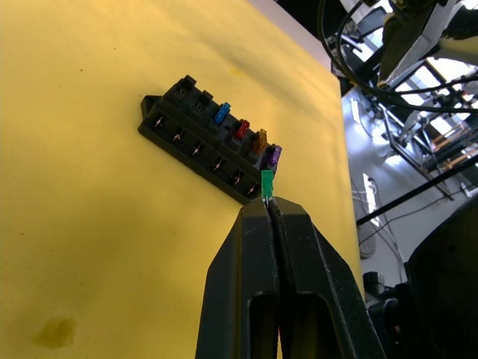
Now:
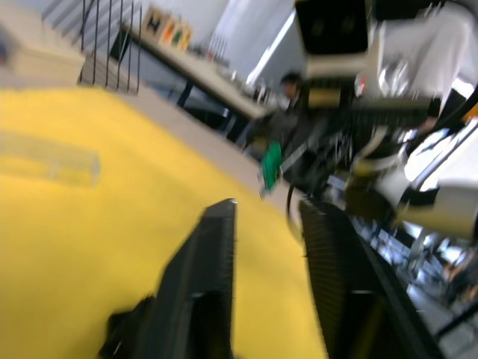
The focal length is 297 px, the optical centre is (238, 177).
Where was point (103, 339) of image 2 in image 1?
[138, 118]
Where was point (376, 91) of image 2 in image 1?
out of view
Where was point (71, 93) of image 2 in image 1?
out of view
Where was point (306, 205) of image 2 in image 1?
on the gripper
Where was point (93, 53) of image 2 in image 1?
out of view
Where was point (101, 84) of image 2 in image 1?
out of view
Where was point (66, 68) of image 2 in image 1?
out of view
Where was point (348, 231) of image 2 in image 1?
on the gripper
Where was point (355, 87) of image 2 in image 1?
out of view
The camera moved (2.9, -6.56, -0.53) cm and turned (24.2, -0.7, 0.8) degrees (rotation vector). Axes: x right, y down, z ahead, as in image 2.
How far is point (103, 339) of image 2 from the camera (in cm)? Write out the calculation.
Match in image 1: (138, 118)
Lens distortion: small
Without the rotation = (138, 118) rotated by (-24.2, 0.7, -0.8) degrees = (141, 247)
Parallax in y = 247 - 339 = -92 px
Pixels from centre = 247 - 177 = 70 px
Depth = (focal length × move down - pixels from centre × move ahead) / parallax = (297 × (-6.56) - 70 × (-0.53)) / (-92) = (-1948.32 - (-37.1)) / (-92) = -1911.22 / (-92) = 20.8 cm
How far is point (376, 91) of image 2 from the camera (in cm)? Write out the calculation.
Match in image 1: out of view, so can't triangulate
Depth by eye ≈ 18.5 cm
